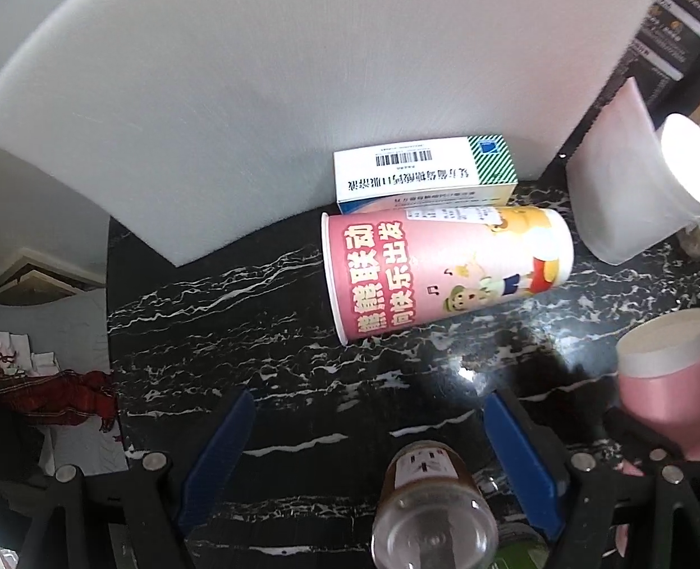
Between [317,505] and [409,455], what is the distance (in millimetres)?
107

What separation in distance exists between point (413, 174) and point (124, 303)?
1.064 feet

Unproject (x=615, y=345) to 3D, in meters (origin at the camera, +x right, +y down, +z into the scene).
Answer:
(0.231, 0.052, 0.232)

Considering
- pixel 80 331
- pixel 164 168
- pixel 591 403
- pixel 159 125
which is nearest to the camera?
pixel 159 125

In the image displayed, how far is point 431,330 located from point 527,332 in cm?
8.1

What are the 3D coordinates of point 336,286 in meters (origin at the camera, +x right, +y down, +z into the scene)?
(-0.008, 0.001, 0.196)

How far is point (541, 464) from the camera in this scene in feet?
0.225

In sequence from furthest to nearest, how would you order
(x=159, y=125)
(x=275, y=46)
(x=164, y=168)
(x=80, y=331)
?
(x=80, y=331)
(x=164, y=168)
(x=159, y=125)
(x=275, y=46)

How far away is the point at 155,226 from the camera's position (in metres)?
0.250

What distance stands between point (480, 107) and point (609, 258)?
17.9 centimetres

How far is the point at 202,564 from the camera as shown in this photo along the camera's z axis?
244mm

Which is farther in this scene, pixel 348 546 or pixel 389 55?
pixel 348 546

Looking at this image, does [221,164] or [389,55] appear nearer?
[389,55]

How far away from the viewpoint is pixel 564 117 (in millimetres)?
182

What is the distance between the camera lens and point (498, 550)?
18.1cm

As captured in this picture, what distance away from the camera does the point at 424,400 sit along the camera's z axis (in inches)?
9.96

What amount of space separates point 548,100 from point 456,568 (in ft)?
0.881

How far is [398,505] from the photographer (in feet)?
0.434

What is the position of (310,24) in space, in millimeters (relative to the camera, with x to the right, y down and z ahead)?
(-19, -114, 120)

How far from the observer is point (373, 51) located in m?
0.141

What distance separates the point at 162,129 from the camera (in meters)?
0.163

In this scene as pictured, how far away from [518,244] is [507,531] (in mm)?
227

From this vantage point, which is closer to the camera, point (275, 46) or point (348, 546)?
point (275, 46)
